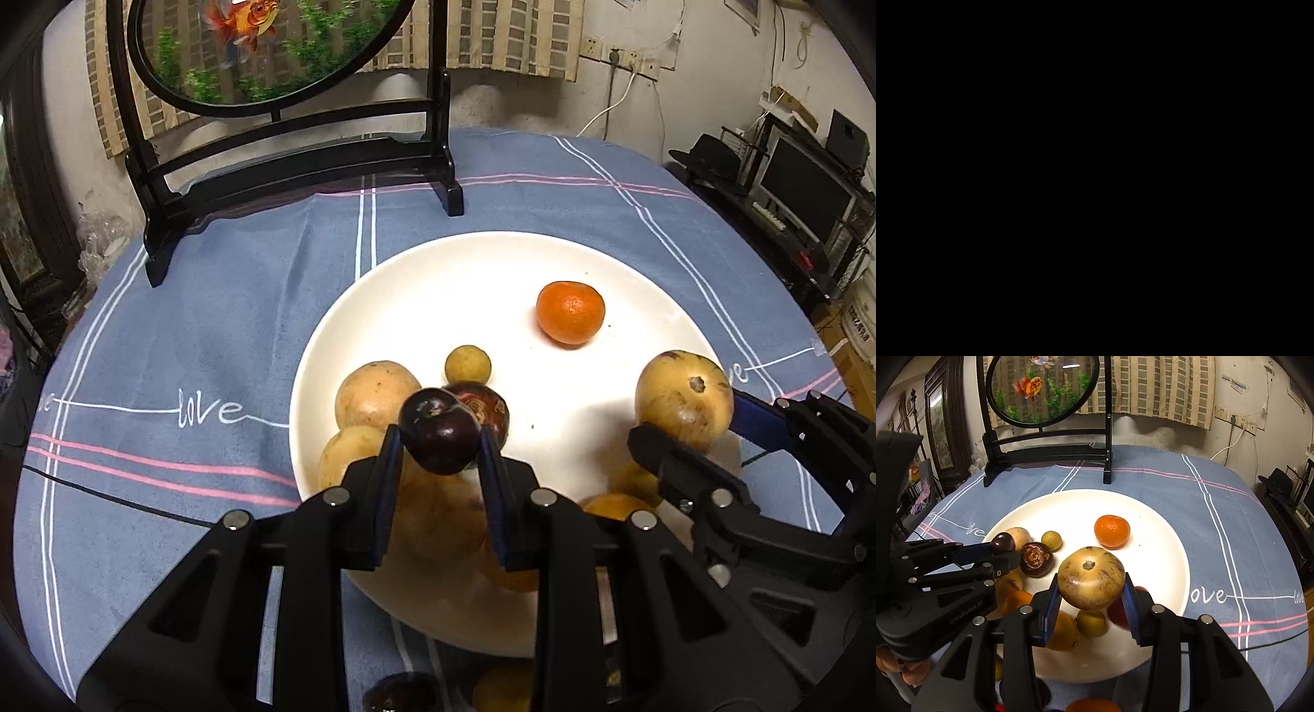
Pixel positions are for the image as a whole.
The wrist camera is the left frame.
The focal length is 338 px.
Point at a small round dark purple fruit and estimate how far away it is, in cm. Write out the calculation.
Position in the image: (439, 430)
Endpoints: (411, 395), (467, 467)
Size in the image = sqrt((467 - 411)^2 + (467 - 395)^2) = 91 px
Actual size ≈ 3.1 cm
Depth = focal length * actual size / size in the image = 338 * 3.1 / 91 = 11.5 cm
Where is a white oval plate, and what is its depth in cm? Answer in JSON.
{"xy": [439, 263], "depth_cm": 22.4}
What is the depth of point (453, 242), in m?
0.227
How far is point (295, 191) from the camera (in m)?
0.351
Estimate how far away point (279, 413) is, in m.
0.181
